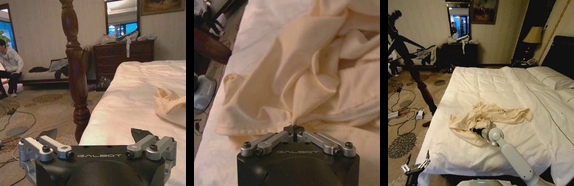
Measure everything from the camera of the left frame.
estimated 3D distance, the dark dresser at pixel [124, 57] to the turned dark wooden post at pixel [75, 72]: 2.60 meters.
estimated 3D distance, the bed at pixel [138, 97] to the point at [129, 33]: 2.94 meters.
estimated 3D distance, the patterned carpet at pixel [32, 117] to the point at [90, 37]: 2.41 meters.
